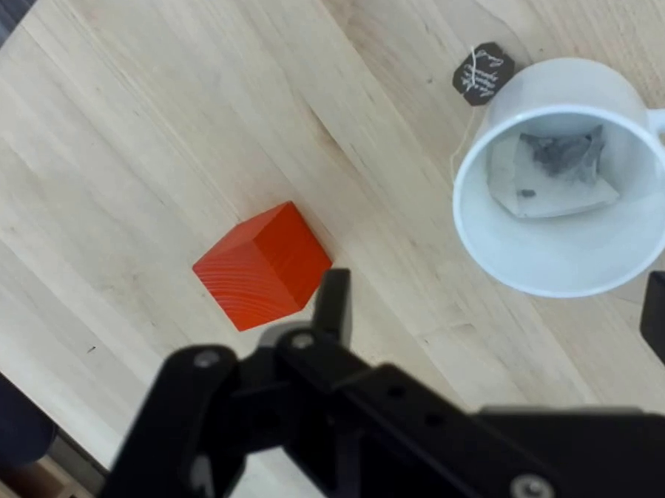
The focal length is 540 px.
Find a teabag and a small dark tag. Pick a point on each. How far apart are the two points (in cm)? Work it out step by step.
Teabag: at (547, 182), depth ≈ 25.1 cm
Small dark tag: at (478, 83), depth ≈ 27.0 cm
Gap in the image plane ≈ 5.9 cm
Depth gap = 27.0 − 25.1 = 1.9 cm
Total distance = √(gap in the image plane² + depth gap²) = √(5.9² + 1.9²) = 6.2 cm
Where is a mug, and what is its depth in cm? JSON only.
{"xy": [573, 255], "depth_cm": 22.7}
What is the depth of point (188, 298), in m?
0.402
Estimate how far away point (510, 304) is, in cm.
33.1
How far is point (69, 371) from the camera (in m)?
0.487
